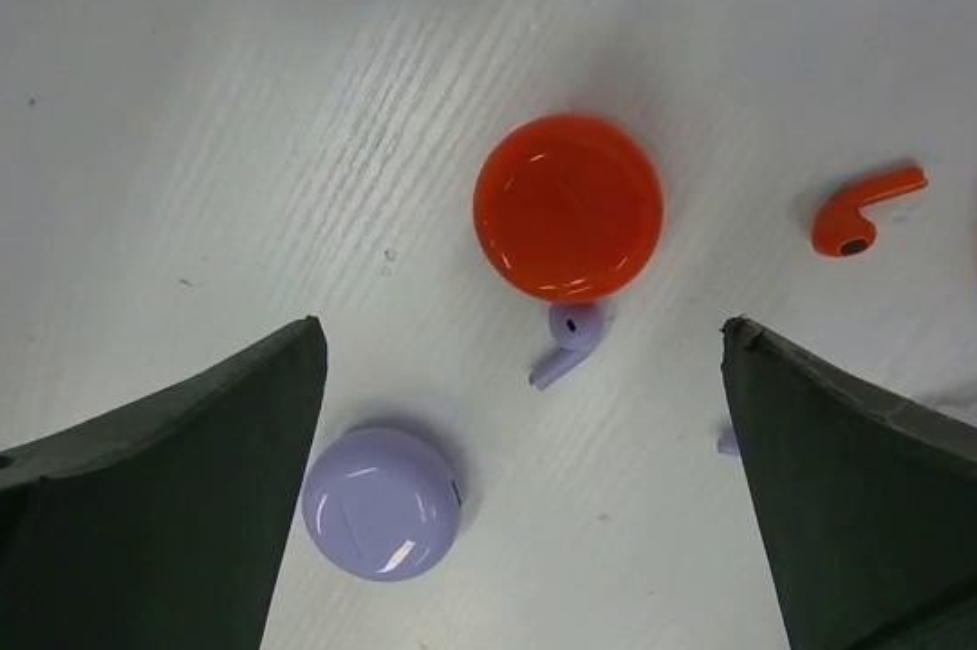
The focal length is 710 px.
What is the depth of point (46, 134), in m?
0.208
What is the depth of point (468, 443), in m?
0.218
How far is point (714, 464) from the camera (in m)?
0.209
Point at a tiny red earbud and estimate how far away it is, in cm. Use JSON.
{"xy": [842, 232], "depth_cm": 17.4}
